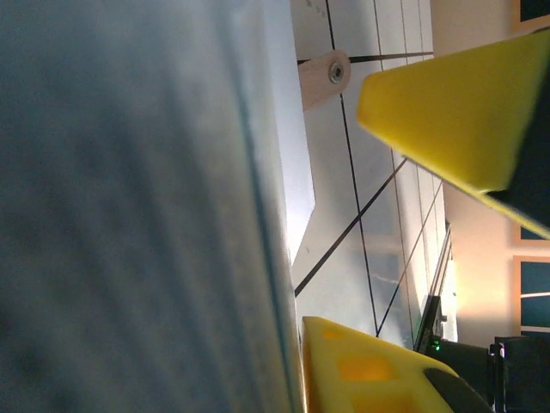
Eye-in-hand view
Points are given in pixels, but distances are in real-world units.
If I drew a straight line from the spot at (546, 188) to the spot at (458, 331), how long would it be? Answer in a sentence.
The direct distance between the spot at (546, 188) and the spot at (458, 331) works out to 773 mm.
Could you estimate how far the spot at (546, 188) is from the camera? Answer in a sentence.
The distance from the camera to the spot at (546, 188) is 72 mm.
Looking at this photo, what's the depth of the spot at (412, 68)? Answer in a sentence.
The distance from the camera to the spot at (412, 68) is 83 mm.
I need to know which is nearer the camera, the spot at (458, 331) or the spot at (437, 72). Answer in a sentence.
Out of the spot at (458, 331) and the spot at (437, 72), closest to the camera is the spot at (437, 72).
